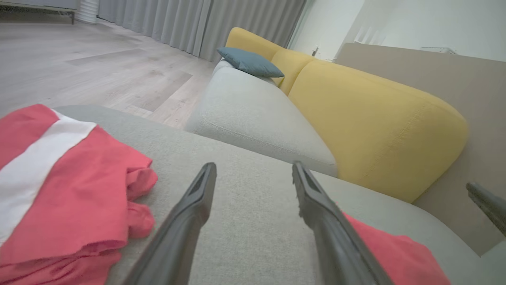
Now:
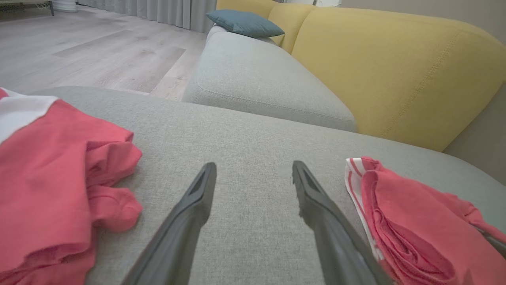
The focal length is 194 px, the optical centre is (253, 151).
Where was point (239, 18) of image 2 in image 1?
[245, 58]
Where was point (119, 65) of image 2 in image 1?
[128, 81]
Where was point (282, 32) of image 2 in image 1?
[282, 75]
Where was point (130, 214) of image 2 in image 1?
[147, 226]
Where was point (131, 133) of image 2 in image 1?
[151, 160]
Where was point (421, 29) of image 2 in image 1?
[396, 96]
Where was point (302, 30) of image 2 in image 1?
[300, 76]
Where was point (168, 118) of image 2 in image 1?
[177, 148]
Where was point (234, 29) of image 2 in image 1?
[239, 66]
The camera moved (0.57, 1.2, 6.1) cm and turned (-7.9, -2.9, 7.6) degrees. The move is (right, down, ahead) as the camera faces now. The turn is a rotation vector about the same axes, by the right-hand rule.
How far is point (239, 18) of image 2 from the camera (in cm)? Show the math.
Same point in image 1: (245, 58)
Lens distortion: small
Without the rotation = (245, 58) rotated by (7.9, 2.9, -7.6) degrees = (240, 24)
Shift in y = 24 - 18 = 6 px, too small to triangulate
Depth by eye ≈ 142.3 cm
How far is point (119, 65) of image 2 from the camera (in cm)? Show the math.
Same point in image 1: (128, 81)
Lens distortion: small
Without the rotation = (128, 81) rotated by (7.9, 2.9, -7.6) degrees = (125, 69)
Shift in x = 125 - 119 = 6 px, too small to triangulate
Depth by eye ≈ 129.6 cm
